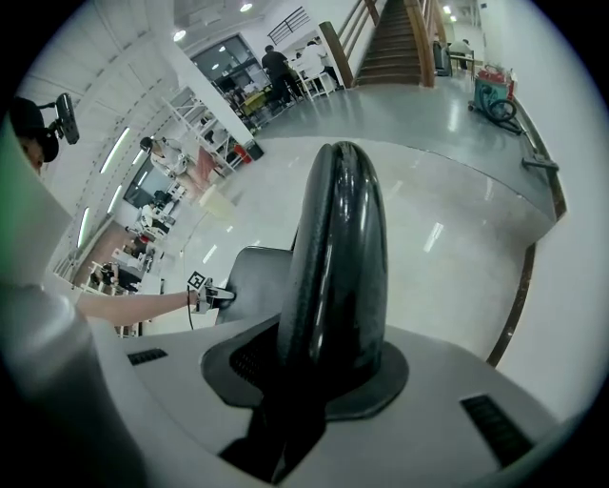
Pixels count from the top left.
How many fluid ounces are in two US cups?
16 fluid ounces
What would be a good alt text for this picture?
A fisheye view of a bright indoor workspace with a glossy black object up close and people in the background.
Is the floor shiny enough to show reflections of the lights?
Yes, it is.
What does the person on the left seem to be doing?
They seem to be reaching out to handle a dark, flat item with a device worn or held at the hand.
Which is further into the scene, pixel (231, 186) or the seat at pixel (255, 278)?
Pixel (231, 186)
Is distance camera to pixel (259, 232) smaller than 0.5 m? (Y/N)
N
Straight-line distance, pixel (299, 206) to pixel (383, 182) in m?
0.70 m
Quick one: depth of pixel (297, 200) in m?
1.27 m
